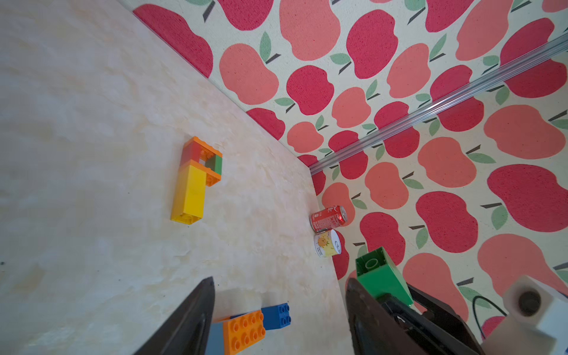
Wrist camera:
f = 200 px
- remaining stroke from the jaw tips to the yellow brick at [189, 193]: 18.7 centimeters
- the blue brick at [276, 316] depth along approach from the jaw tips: 13.8 centimeters
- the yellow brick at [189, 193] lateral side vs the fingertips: Left
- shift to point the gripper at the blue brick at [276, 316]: 0.6 centimeters left, 27.0 centimeters down
